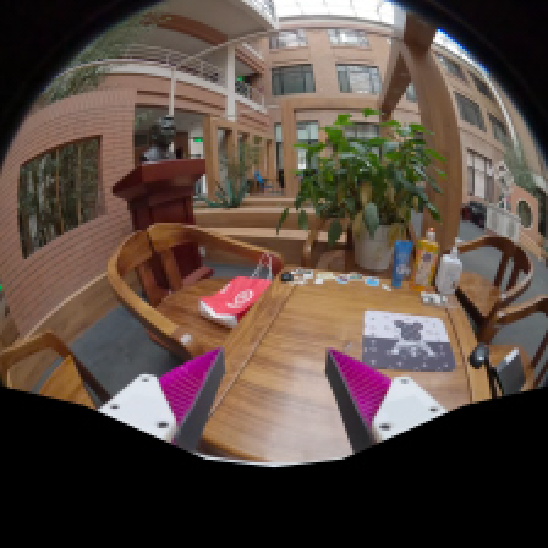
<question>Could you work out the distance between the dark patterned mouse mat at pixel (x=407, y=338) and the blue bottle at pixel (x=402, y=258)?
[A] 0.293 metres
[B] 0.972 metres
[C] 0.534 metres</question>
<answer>A</answer>
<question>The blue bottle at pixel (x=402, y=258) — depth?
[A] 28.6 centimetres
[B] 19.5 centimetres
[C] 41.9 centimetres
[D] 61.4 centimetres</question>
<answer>D</answer>
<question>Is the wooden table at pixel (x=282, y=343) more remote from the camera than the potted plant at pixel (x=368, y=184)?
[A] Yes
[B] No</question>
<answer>B</answer>
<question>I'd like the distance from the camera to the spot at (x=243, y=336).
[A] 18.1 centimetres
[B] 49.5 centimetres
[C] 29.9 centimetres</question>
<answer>B</answer>
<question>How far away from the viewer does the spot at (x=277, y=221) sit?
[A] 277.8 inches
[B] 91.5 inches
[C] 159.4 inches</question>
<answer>B</answer>
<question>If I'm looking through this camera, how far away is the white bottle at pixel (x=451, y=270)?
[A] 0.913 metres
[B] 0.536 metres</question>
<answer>B</answer>
